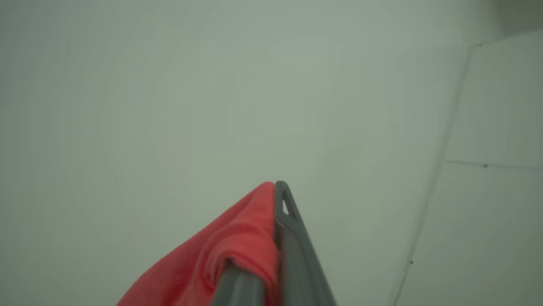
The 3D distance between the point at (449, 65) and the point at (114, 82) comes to 1052 mm.
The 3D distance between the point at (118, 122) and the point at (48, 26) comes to 188 mm.
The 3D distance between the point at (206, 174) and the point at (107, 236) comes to 261 mm.
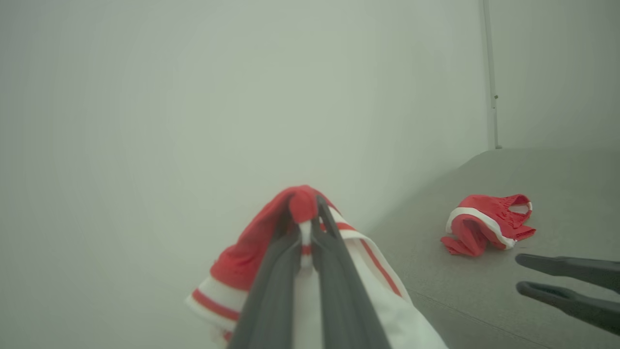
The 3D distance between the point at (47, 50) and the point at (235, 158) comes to 338 mm.
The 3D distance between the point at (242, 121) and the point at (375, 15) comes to 522 mm.
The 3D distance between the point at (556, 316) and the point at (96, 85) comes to 775 mm.
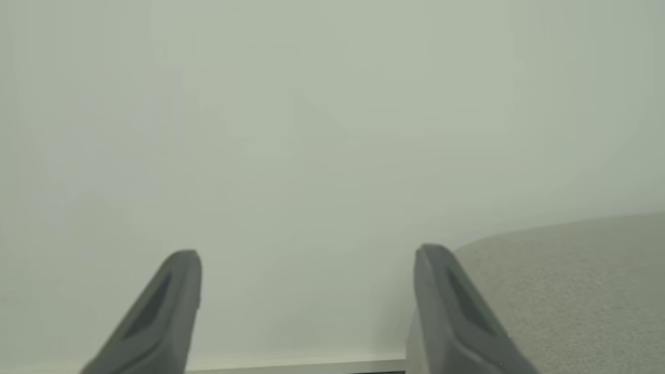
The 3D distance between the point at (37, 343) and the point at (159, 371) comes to 819 mm.
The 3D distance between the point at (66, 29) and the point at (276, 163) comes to 267 mm.
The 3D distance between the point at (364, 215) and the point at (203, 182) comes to 197 mm.
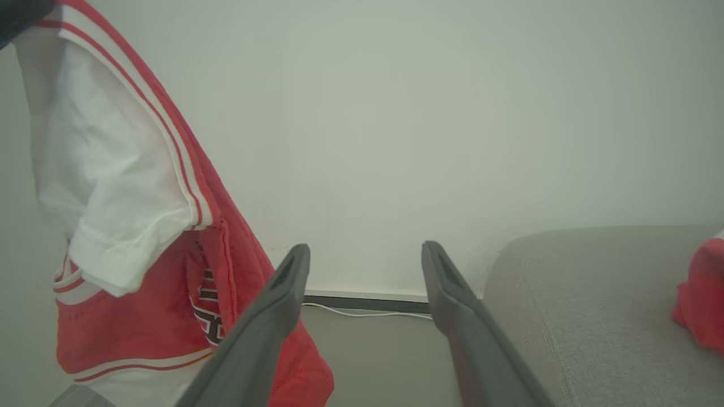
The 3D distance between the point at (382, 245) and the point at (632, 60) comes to 581 mm.
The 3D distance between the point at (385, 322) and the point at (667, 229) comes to 600 mm.
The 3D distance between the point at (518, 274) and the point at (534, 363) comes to 135 mm.
